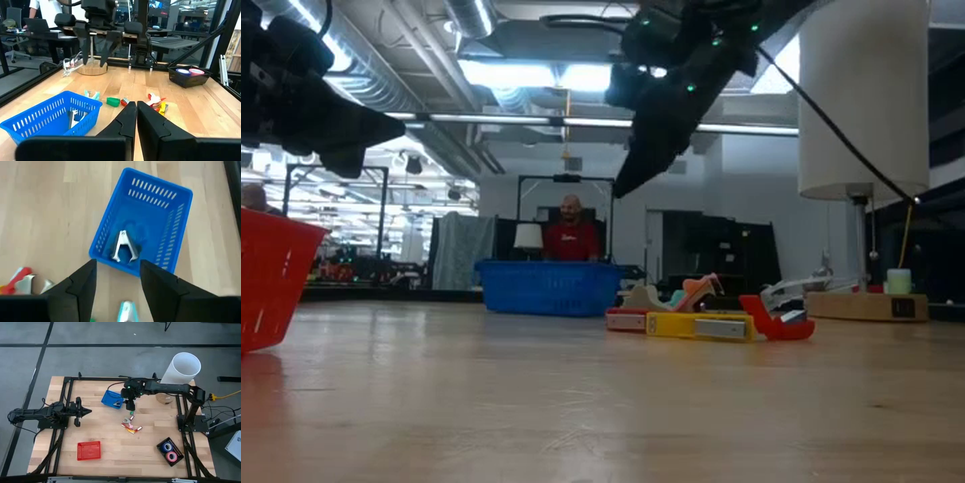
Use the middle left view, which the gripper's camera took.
Teleop here, how wide is the blue basket near (142,223) so I can set the jaws?
Around 4.5 in, I'd say.
Guess how far the blue basket near (142,223) is from the lens.
Roughly 10.3 in.
